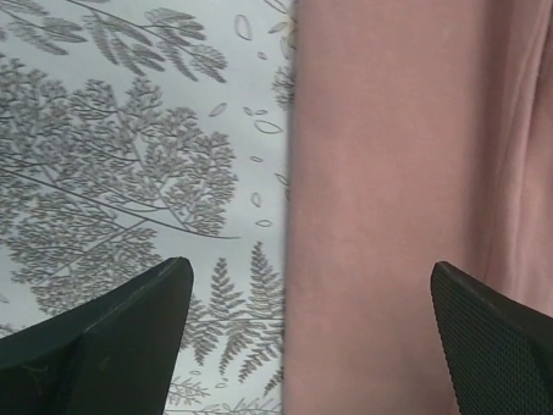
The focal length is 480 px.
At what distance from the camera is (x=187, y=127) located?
18.7 centimetres

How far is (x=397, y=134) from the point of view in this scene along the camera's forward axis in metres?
0.206

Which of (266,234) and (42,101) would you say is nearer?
(42,101)

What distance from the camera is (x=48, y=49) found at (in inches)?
6.51

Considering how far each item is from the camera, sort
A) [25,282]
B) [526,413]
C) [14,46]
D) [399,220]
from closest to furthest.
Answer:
[526,413]
[14,46]
[25,282]
[399,220]

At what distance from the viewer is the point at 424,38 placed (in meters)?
0.190

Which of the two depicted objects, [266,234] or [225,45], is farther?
[266,234]

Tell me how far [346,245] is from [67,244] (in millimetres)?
120

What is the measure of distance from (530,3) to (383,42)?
0.220 feet

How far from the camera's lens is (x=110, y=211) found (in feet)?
0.639

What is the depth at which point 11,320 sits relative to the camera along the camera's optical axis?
20.6 centimetres

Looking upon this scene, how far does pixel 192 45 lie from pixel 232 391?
0.173 meters

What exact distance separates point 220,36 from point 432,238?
0.139m

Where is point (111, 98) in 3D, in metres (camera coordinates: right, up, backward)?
(-0.059, 0.039, -0.176)

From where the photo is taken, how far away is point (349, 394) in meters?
0.272

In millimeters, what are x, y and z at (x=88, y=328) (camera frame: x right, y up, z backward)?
(-35, -23, -91)

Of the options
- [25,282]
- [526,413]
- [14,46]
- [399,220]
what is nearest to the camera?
[526,413]

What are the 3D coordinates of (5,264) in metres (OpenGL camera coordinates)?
(-0.107, -0.022, -0.195)

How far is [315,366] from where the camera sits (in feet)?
0.839

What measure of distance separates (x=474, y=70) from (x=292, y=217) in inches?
3.98

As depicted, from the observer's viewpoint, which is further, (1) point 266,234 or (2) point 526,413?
(1) point 266,234

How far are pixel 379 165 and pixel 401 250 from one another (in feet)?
0.162

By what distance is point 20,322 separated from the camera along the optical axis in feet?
0.681
